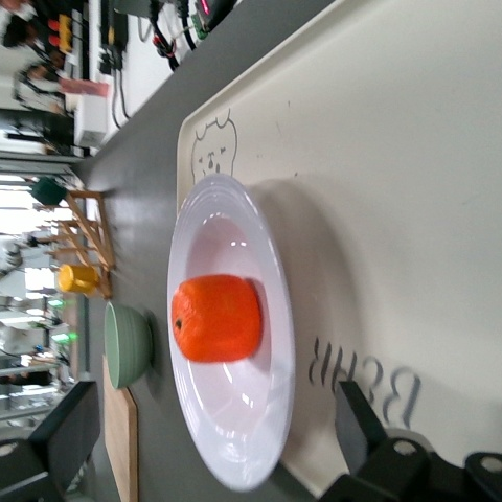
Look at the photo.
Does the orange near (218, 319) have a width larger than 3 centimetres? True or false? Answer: true
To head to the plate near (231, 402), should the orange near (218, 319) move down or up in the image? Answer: down
